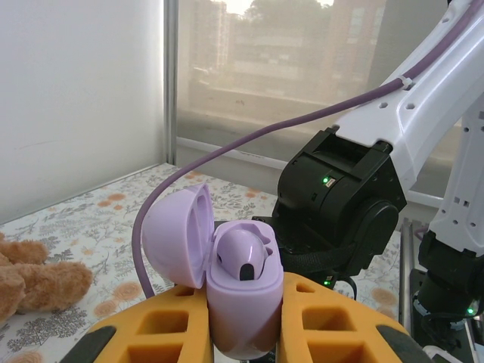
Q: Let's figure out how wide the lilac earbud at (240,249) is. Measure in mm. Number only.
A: 13
